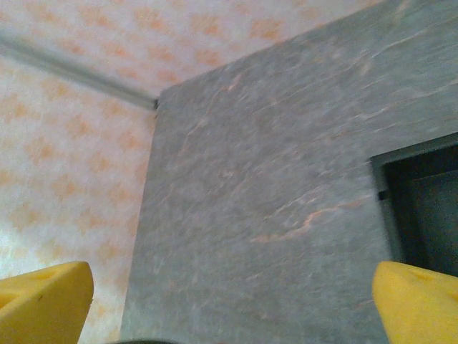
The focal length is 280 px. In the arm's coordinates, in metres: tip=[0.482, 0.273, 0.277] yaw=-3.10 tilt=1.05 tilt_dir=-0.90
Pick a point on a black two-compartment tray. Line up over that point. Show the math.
Black two-compartment tray: at (416, 177)
Going straight down, the gripper lands at: (425, 267)
Offset right in the image ≈ 0.010 m (measured in the arm's xy plane; from this camera angle, the point appears left of the landing spot)
Offset up in the image ≈ 0.083 m
Image right, in the arm's axes = (cos(yaw), sin(yaw)) = (cos(-3.10), sin(-3.10)) = (-0.999, -0.042)
Image up, in the arm's axes = (-sin(yaw), cos(yaw)) = (0.042, -0.999)
Move = offset right × image right + offset up × image up = 0.010 × (-0.999, -0.042) + 0.083 × (0.042, -0.999) = (-0.007, -0.083) m
Target = tip + move = (0.482, 0.273) + (-0.007, -0.083) = (0.475, 0.190) m
Distance to move = √((-0.007)² + (-0.083)²) = 0.083 m
Lined up before the move (within 0.02 m)? 0.083 ≥ 0.02, so no
